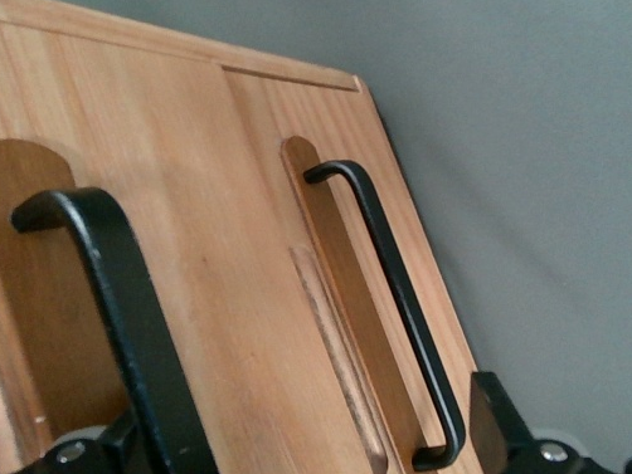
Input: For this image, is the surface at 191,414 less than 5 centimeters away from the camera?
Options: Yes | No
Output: No
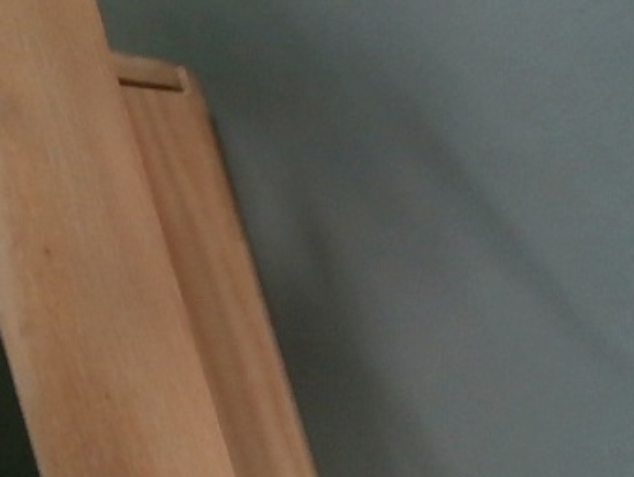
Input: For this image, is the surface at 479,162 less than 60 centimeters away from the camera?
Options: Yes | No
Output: Yes
